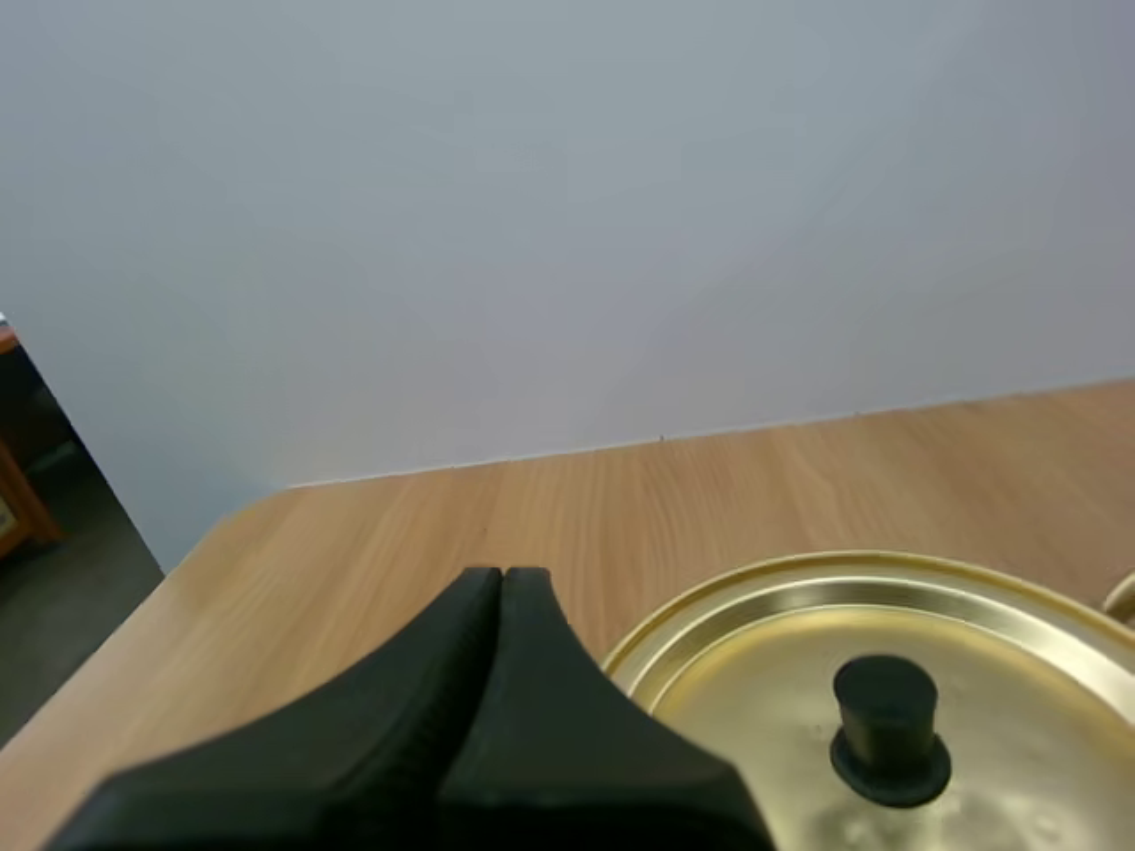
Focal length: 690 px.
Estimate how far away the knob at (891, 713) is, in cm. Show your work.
Actual span ≈ 3.6 cm
Edges: (891, 656), (891, 807)
Span in pixels = 807 - 656 = 151 px
Distance from the camera = focal length × actual span / span in pixels = 690 × 3.6 / 151 = 16.5 cm
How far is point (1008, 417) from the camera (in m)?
0.44
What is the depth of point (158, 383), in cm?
50.5
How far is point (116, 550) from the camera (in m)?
1.80
